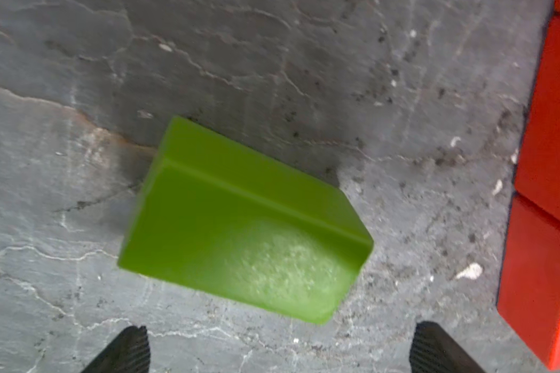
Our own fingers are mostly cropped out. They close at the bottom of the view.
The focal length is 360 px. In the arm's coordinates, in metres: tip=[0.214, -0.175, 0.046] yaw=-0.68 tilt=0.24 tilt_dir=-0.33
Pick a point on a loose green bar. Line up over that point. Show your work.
Loose green bar: pixel (245, 222)
Where the gripper would land: (257, 260)
Error right in the picture ≈ -0.007 m
Error up in the picture ≈ 0.034 m
Picture right, in the arm's axes = (cos(yaw), sin(yaw)) = (cos(-0.68), sin(-0.68)) = (0.778, -0.629)
Picture up, in the arm's axes = (-sin(yaw), cos(yaw)) = (0.629, 0.778)
Move = error right · picture right + error up · picture up = -0.007 · (0.778, -0.629) + 0.034 · (0.629, 0.778) = (0.016, 0.031) m
Target = tip + move = (0.214, -0.175) + (0.016, 0.031) = (0.230, -0.144) m
Length of the move = √(0.016² + 0.031²) = 0.035 m
Lined up before the move (within 0.02 m)? 0.035 ≥ 0.02, so no
